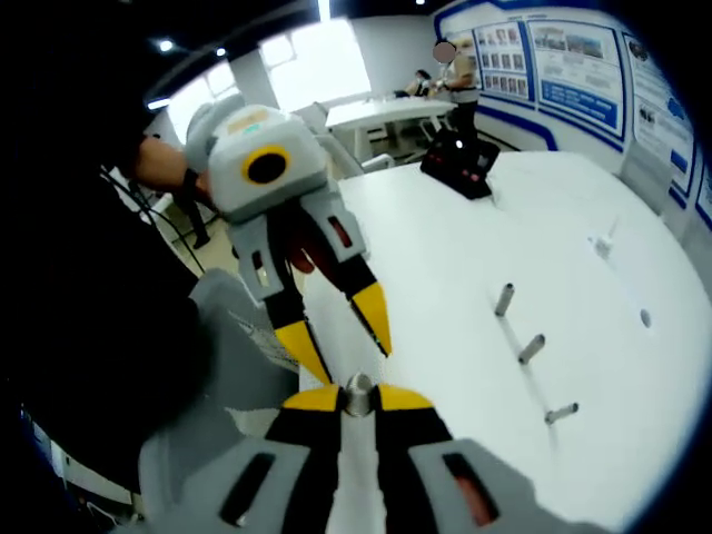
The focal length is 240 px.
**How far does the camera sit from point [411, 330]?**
It's roughly 30 centimetres from the lens.

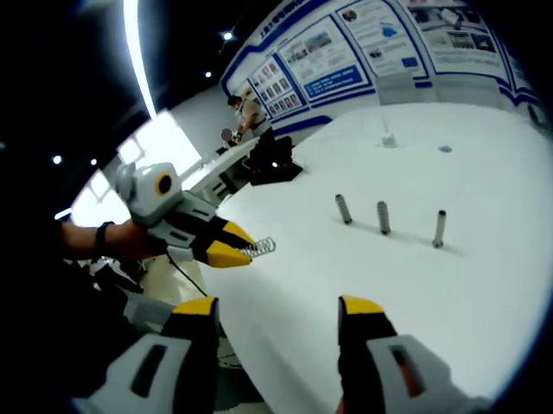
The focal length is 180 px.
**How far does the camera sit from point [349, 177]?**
It's roughly 41 centimetres from the lens.

